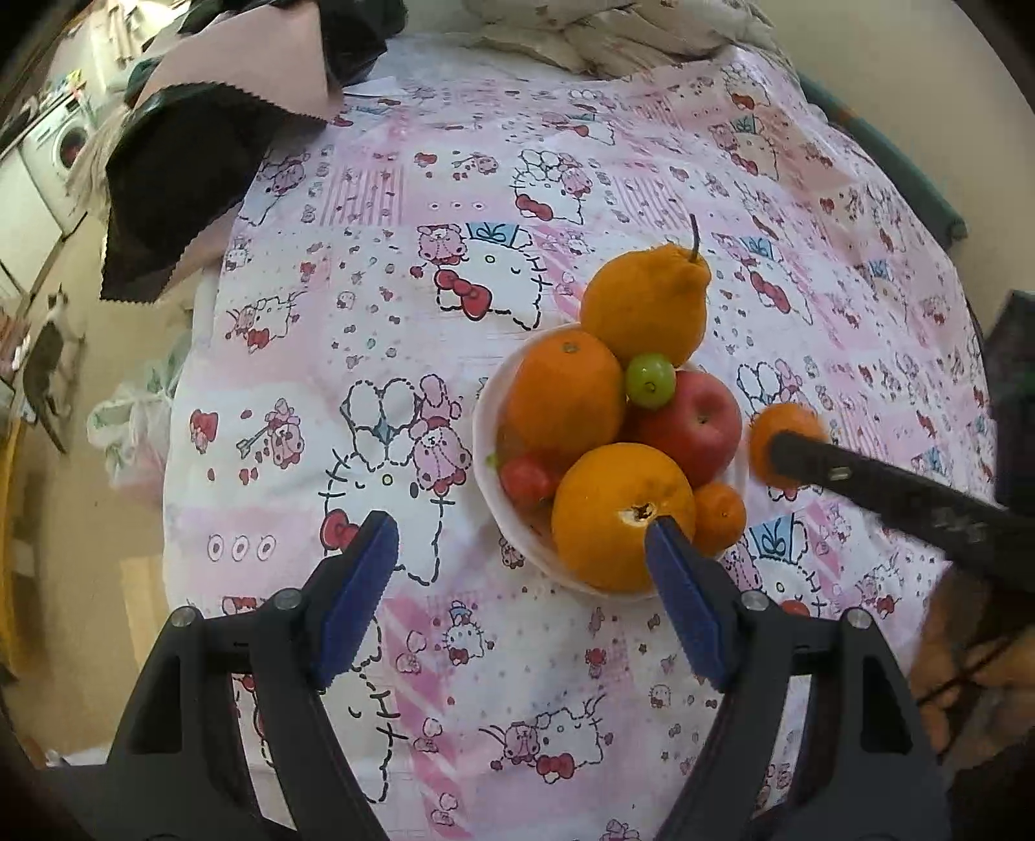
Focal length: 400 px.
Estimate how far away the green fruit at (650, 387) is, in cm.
22.9
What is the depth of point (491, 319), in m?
0.30
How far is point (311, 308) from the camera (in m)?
0.28
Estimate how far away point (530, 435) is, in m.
0.23
